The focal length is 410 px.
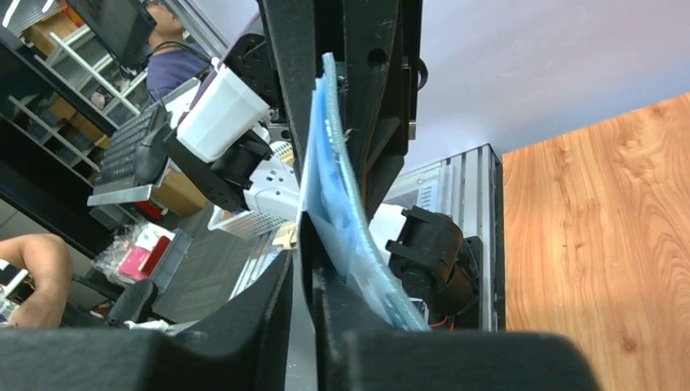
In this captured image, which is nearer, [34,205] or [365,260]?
[365,260]

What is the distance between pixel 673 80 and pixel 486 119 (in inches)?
9.54

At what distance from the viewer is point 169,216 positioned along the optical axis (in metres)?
4.389

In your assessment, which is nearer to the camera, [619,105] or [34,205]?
[619,105]

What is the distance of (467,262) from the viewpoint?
1.753 ft

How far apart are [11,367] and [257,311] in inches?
2.30

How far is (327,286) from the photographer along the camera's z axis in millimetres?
105

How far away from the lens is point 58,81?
3820mm

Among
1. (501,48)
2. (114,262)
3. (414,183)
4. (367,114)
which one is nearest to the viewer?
(367,114)

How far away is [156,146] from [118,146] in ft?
0.821

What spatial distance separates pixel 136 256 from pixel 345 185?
3.726 meters

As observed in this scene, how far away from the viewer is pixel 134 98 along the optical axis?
4027 millimetres

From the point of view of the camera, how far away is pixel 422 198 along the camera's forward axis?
0.740 metres

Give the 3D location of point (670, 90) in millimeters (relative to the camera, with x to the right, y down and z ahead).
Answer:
(448, -144, 593)

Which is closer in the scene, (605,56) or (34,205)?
(605,56)

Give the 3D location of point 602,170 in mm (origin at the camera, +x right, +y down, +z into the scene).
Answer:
(336, -32, 555)

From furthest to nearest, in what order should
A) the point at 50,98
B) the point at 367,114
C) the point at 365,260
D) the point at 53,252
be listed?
the point at 50,98
the point at 53,252
the point at 367,114
the point at 365,260

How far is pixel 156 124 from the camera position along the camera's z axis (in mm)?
644

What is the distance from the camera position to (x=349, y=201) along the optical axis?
0.112 m

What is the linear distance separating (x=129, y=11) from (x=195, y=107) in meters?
0.268

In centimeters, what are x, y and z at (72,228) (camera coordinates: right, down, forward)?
(-262.8, 32.1, 377.2)

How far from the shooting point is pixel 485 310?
51.2 cm

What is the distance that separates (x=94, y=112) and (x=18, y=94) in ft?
2.215
